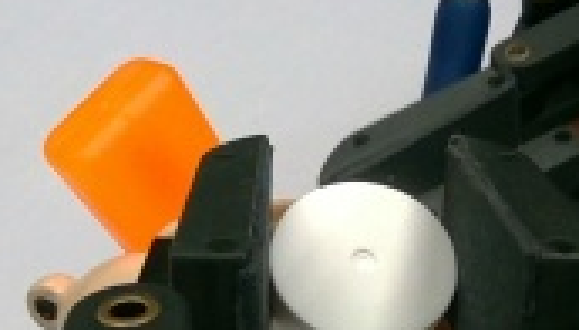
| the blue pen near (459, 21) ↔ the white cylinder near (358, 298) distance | 7.4 centimeters |
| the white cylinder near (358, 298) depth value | 9.4 centimeters |
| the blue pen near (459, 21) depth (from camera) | 14.6 centimeters |
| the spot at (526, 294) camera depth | 7.5 centimeters |
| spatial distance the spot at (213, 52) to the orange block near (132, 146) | 25.7 centimeters |
